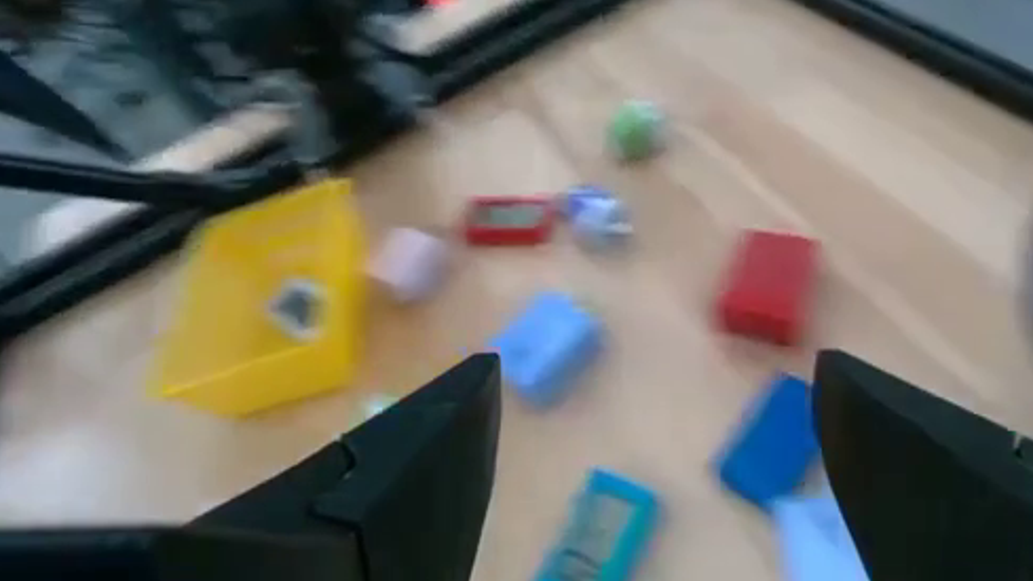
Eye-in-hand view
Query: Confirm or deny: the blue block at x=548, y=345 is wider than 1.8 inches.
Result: yes
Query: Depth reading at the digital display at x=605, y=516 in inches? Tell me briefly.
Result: About 12.8 inches.
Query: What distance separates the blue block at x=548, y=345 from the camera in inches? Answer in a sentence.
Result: That's 14.9 inches.
